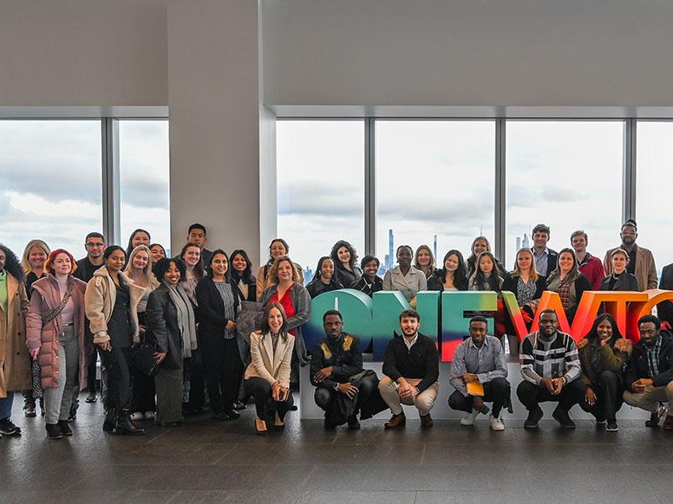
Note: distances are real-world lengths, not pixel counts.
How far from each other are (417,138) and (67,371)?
566 cm

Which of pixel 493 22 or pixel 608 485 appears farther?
pixel 493 22

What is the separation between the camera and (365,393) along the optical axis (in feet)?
23.8

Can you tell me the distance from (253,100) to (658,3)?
5368 mm

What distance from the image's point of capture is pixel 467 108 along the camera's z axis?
9.83 metres

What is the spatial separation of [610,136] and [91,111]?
7118mm

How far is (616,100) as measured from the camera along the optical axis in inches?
376

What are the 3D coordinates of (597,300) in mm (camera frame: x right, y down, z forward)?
(2646, 488, 7448)

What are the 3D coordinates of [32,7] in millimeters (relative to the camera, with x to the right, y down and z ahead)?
(-3915, -3169, 10081)

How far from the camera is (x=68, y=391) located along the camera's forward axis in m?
7.16

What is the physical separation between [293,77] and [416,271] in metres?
3.24

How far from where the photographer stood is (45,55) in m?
10.1

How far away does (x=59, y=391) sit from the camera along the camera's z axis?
7071 millimetres

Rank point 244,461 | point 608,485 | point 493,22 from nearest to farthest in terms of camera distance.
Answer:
point 608,485 < point 244,461 < point 493,22

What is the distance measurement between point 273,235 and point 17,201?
3.71 metres

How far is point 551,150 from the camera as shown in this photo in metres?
10.4

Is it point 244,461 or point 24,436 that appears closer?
point 244,461

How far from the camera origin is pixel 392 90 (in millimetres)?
9824

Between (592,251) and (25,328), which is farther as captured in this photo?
(592,251)

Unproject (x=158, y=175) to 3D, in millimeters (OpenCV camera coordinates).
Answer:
(-2483, -1075, 10775)

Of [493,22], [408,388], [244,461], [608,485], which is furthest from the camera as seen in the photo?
[493,22]

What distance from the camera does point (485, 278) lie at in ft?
26.2

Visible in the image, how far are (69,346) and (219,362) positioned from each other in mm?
1428
